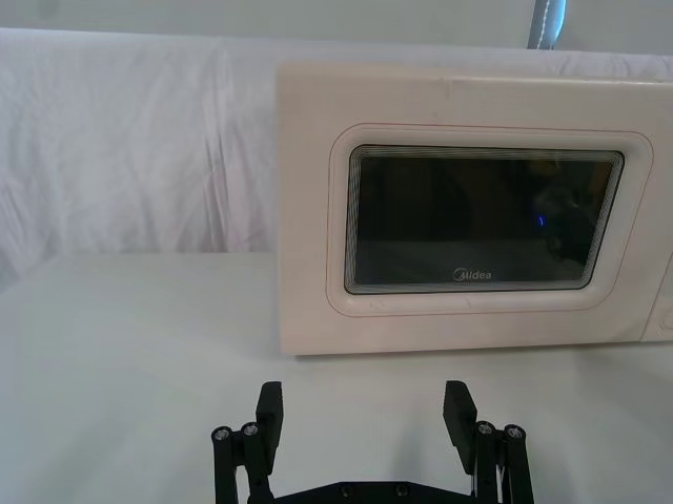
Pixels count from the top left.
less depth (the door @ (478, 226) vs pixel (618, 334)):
the door @ (478, 226)
